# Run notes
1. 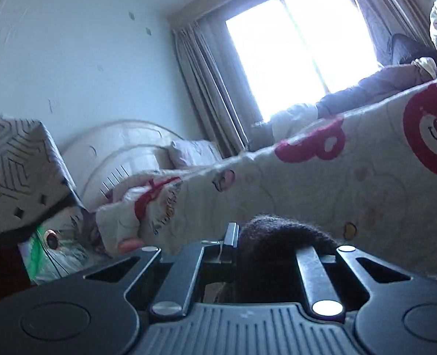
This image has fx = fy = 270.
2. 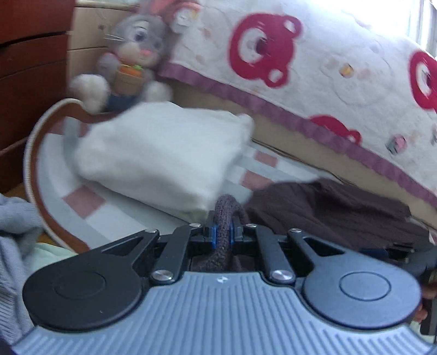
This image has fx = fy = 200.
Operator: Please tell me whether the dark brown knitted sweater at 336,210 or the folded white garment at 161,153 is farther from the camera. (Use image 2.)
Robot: the dark brown knitted sweater
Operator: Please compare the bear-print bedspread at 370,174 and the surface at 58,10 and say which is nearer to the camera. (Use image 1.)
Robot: the bear-print bedspread at 370,174
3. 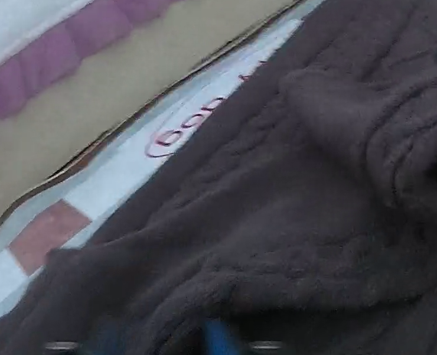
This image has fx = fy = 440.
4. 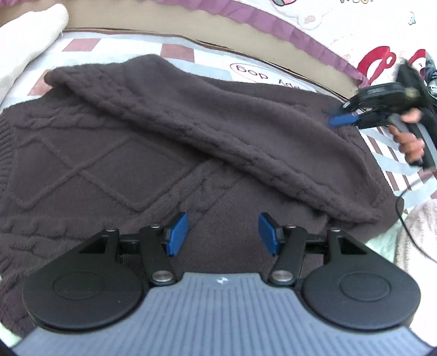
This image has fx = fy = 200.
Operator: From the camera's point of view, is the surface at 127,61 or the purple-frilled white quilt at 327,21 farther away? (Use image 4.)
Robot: the purple-frilled white quilt at 327,21
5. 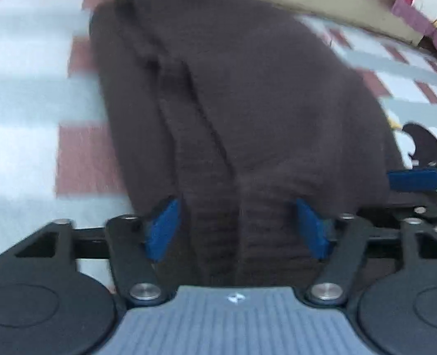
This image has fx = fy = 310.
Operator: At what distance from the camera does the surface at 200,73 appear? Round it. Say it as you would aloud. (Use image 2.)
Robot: two feet
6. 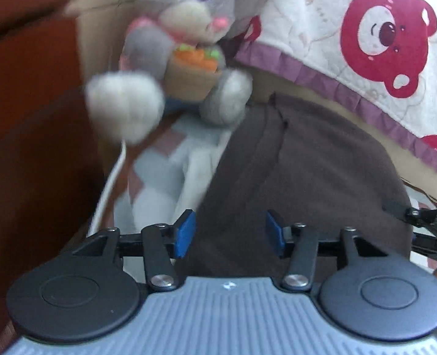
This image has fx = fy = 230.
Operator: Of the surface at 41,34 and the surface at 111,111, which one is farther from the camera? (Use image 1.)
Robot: the surface at 111,111
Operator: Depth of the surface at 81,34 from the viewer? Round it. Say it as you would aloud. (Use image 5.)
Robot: one foot
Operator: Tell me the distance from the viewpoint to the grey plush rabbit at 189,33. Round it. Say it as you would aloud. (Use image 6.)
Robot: one foot
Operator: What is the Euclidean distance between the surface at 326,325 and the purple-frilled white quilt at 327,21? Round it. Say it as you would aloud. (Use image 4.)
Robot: two feet
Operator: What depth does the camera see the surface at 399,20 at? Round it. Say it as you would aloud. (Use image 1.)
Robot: seven feet
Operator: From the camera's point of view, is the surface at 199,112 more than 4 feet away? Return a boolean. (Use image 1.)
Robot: true
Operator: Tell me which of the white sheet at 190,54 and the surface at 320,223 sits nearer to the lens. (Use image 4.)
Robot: the surface at 320,223
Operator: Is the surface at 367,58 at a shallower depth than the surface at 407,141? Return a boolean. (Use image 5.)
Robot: false
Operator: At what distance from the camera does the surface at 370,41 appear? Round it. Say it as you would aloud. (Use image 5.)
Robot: two feet
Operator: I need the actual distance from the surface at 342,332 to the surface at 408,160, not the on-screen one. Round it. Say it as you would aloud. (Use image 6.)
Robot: two feet
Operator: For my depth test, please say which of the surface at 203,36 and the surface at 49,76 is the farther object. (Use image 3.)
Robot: the surface at 203,36
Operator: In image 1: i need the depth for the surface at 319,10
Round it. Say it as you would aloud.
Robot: eight feet
